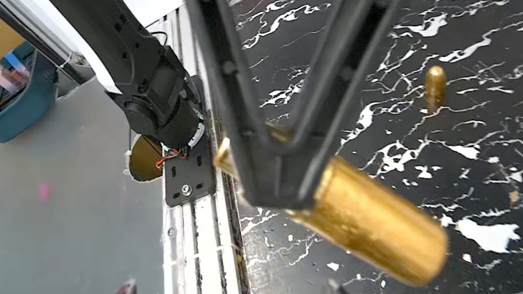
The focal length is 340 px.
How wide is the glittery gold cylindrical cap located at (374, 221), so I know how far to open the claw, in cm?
1.7 centimeters
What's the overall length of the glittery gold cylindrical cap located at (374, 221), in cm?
3.4 centimeters
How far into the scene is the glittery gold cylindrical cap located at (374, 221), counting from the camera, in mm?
79 millimeters
